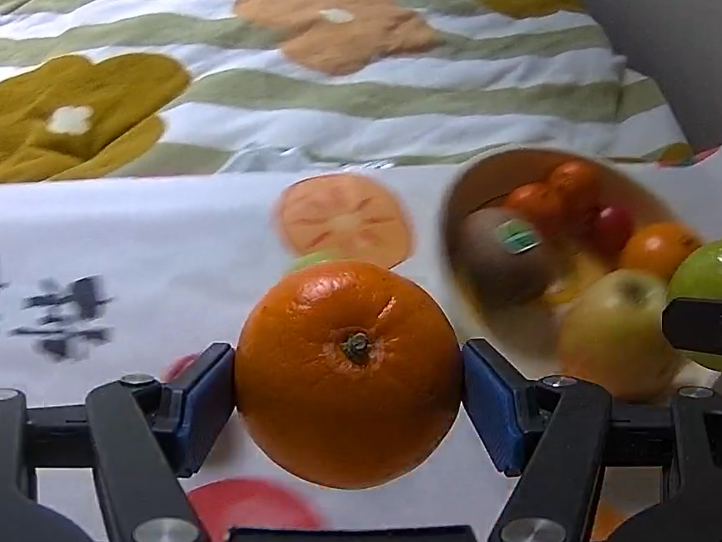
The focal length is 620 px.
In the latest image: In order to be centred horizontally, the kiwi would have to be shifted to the left.
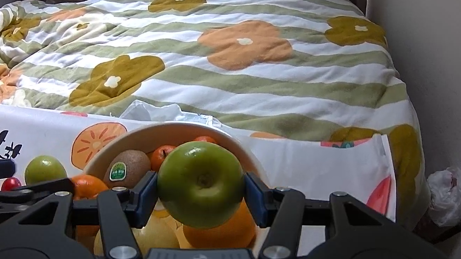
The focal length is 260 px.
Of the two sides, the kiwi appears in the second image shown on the left.
